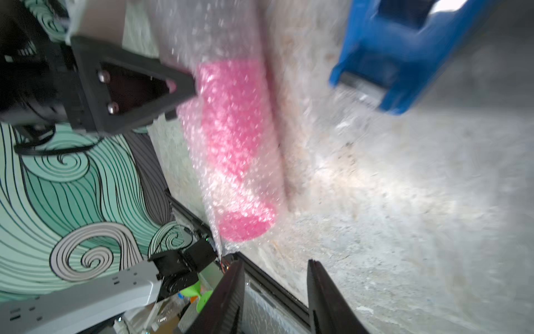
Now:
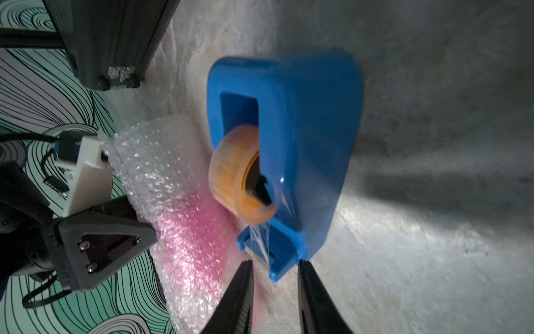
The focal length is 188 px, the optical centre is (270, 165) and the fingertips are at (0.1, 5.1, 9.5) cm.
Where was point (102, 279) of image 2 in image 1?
[126, 126]
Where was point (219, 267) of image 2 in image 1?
[258, 143]
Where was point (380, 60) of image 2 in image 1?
out of view
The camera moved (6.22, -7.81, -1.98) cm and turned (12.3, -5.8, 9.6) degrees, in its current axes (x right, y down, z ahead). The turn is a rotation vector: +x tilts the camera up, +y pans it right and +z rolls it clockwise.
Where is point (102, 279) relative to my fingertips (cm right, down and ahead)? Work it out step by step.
Same point in image 1: (126, 126)
Lens distortion: small, but non-square pixels can throw off triangulation
Depth: about 19.7 cm
Right of the camera: about -17.7 cm
Down from the camera: about 11.2 cm
Offset = (right, down, depth) - fingertips = (-17.7, 11.2, 19.7) - (0.1, 5.1, 9.5) = (-17.8, 6.1, 10.2) cm
Between the fingers? no
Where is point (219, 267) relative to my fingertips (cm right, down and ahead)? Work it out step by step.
Same point in image 1: (258, 143)
Lens distortion: small, but non-square pixels can throw off triangulation
Depth: about 21.2 cm
Right of the camera: about -5.8 cm
Down from the camera: about 10.7 cm
Offset = (right, down, depth) - fingertips = (-5.8, 10.7, 21.2) - (0.1, 5.1, 9.5) = (-5.9, 5.6, 11.7) cm
Between the fingers? no
